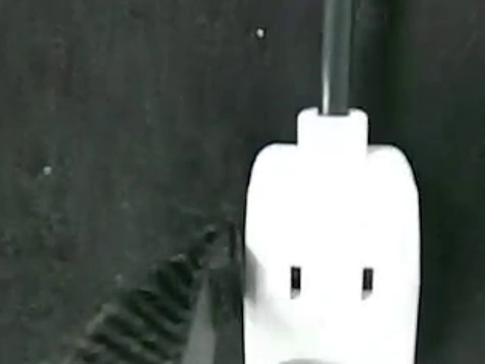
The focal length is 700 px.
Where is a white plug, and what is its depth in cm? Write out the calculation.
Location: (334, 233)
Edges: (245, 317), (416, 317)
Size in the image = 416 − 245 = 171 px
Physical size ≈ 2.7 cm
Depth = focal length × physical size / size in the image = 700 × 2.7 / 171 = 11.1 cm
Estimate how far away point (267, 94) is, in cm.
13.2
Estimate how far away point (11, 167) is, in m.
0.136
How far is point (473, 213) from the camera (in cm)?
13.5
